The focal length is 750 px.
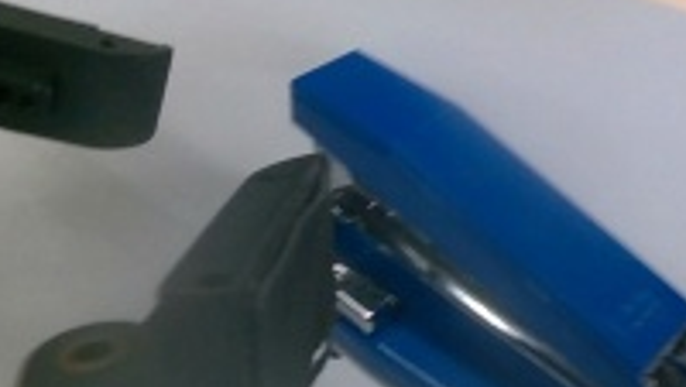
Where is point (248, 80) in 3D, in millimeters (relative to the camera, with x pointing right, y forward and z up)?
(-37, 312, 46)

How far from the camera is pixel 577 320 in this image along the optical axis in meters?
0.142

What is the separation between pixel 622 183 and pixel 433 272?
86 millimetres

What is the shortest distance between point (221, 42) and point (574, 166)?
175 millimetres

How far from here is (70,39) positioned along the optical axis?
0.469 ft

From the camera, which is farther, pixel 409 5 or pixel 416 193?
pixel 409 5

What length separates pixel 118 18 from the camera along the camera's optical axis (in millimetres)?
375

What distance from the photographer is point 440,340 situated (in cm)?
17.7

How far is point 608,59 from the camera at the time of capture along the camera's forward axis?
11.35 inches

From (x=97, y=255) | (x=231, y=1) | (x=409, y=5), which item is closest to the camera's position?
(x=97, y=255)

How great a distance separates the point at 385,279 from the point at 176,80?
0.168 metres

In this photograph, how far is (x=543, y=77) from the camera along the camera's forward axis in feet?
0.932

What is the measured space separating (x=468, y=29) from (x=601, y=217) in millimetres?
135

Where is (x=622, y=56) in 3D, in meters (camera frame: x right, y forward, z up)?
(0.114, 0.288, 0.056)

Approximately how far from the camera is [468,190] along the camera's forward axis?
159 millimetres

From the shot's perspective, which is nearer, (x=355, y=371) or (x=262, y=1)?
(x=355, y=371)

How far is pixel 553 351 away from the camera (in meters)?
0.152

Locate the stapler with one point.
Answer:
(516, 265)
